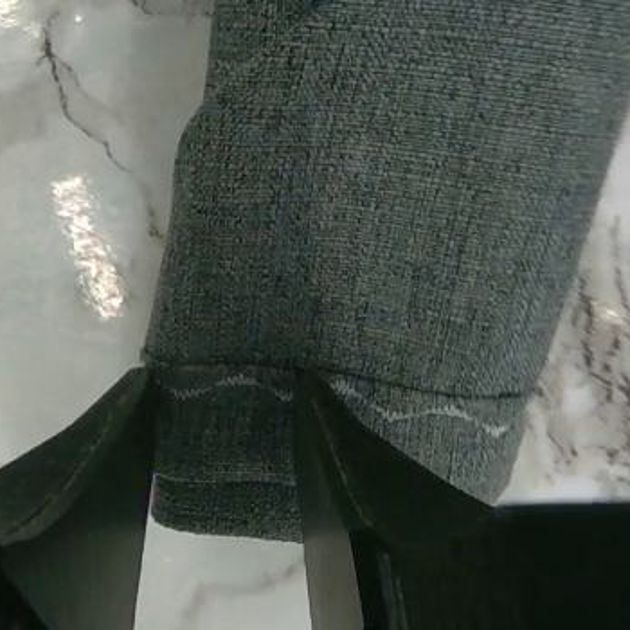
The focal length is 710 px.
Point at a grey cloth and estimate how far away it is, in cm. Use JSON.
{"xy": [432, 22], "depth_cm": 12.5}
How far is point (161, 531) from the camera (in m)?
0.192
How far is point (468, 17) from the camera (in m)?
0.125
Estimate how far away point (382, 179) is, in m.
0.134
